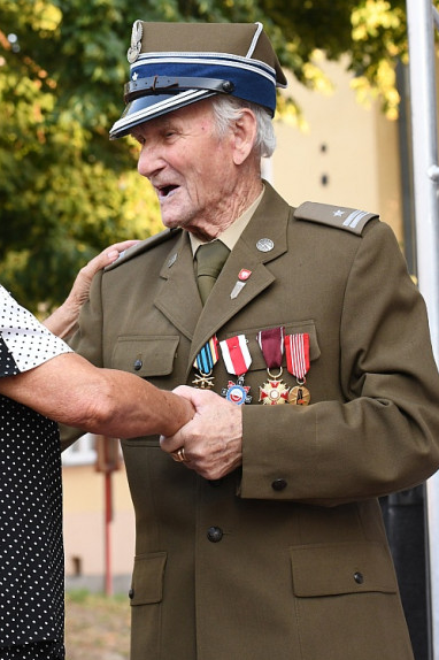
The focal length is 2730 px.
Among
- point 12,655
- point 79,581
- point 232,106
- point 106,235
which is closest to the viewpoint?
point 12,655

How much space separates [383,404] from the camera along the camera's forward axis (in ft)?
16.4

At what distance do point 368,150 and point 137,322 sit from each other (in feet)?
70.6

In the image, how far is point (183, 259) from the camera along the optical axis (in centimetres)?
581

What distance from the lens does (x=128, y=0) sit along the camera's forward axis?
15372 millimetres

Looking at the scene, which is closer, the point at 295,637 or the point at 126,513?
the point at 295,637

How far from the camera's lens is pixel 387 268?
5294 mm

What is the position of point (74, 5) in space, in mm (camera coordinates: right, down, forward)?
(-795, -1775, 14939)

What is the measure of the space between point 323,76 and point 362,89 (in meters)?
1.36

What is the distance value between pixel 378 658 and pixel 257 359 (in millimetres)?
654

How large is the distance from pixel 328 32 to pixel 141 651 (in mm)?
13726

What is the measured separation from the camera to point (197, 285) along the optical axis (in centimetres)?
567

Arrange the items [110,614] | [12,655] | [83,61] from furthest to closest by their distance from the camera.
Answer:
1. [110,614]
2. [83,61]
3. [12,655]

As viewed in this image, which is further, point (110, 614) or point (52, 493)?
point (110, 614)

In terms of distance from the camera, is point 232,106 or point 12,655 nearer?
point 12,655

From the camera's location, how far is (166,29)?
5.74 m

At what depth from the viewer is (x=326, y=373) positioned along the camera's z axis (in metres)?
5.28

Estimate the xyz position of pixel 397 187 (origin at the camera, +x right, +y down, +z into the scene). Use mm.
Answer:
(1718, -1373, 26448)

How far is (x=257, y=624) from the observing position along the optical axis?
16.8ft

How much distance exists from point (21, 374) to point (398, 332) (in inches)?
34.5

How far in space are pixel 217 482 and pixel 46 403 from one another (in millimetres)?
688

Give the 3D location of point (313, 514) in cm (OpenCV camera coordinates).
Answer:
(18, 35, 519)

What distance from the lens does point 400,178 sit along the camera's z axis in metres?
26.3
